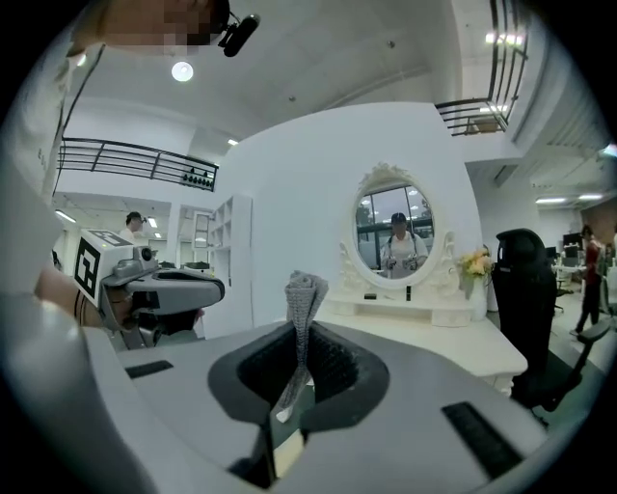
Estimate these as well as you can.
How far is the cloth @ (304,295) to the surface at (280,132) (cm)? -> 202.2
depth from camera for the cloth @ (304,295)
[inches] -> 4.1
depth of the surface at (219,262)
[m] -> 1.956
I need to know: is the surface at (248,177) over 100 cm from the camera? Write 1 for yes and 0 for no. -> 1
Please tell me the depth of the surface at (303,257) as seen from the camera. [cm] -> 114.5
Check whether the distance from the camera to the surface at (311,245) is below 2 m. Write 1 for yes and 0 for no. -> 1
